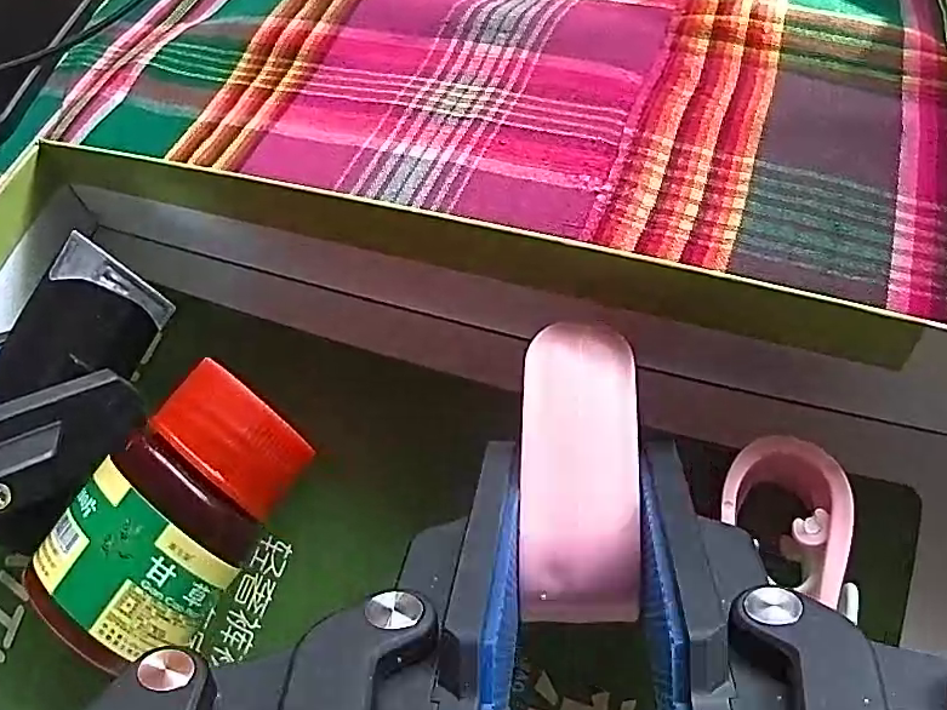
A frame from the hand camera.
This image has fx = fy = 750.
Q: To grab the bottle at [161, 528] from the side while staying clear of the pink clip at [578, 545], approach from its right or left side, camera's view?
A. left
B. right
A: A
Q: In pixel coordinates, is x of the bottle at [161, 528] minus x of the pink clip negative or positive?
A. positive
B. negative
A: B
